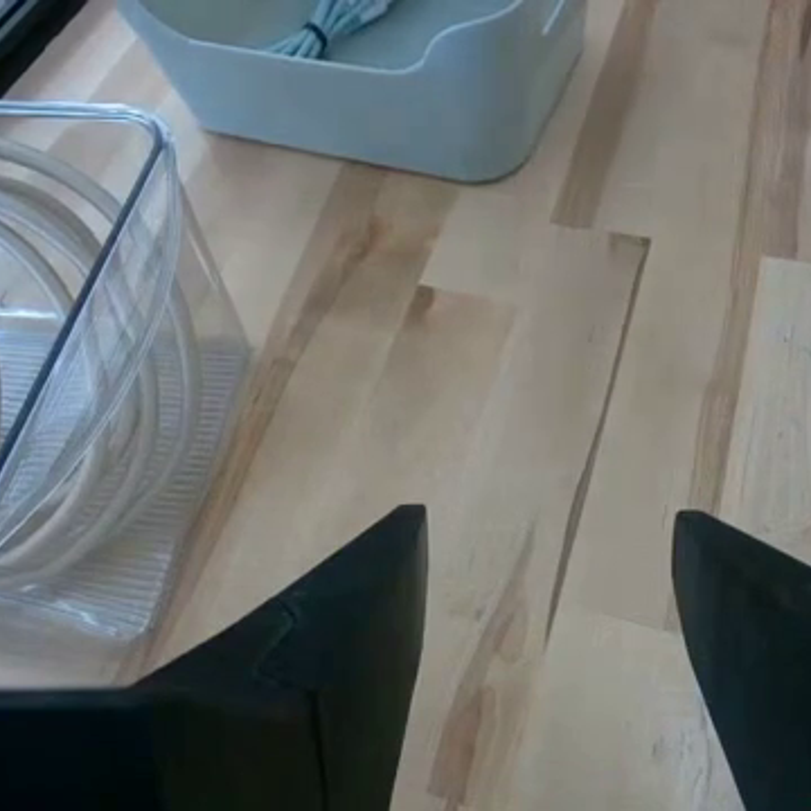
The distance from the camera to the white bin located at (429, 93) is 28.4 cm.
Judging by the wrist camera, the tool tip reaches alignment with the white bin by moving up.
From the hand's current position, the white bin is to the left.
